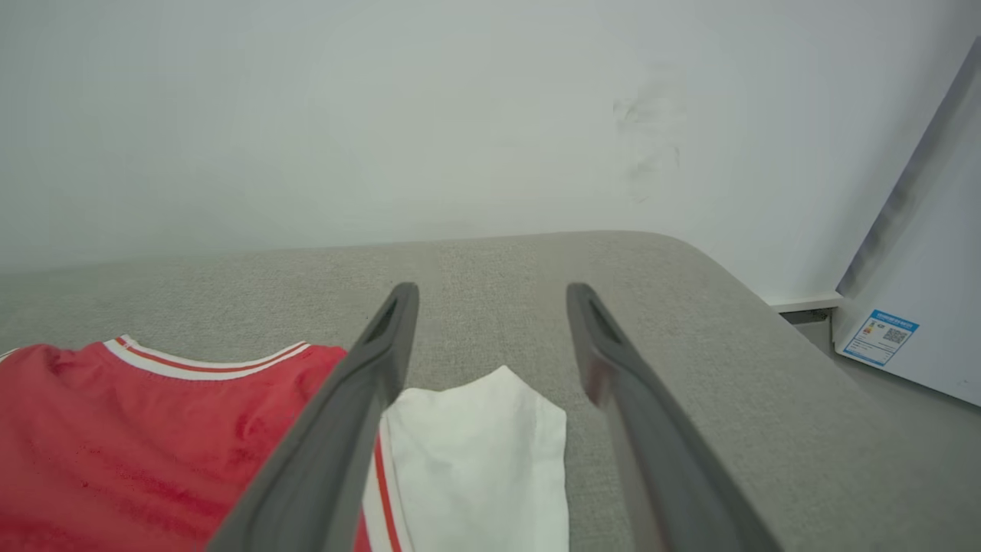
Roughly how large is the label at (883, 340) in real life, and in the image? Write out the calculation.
Physical size ≈ 7.8 cm
Endpoints: (864, 325), (897, 351)
Apparent size = √((897 − 864)² + (351 − 325)²) = 42 px
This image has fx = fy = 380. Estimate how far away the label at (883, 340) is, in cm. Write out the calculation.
Distance = focal length × physical size ÷ apparent size = 380 × 7.8 ÷ 42 = 70.6 cm
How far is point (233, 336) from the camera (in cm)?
27.7
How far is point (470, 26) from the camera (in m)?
0.449
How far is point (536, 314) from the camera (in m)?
0.304
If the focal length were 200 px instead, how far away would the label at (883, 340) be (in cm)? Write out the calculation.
Distance = focal length × physical size ÷ apparent size = 200 × 7.8 ÷ 42 = 37.1 cm
